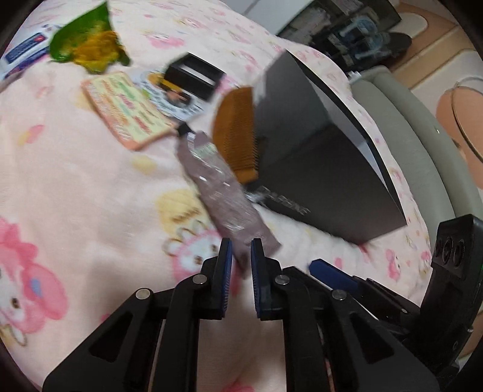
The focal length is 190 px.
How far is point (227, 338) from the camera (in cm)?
10.8
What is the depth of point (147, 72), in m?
0.15
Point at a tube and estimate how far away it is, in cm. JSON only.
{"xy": [225, 199], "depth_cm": 14.1}
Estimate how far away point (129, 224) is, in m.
0.10
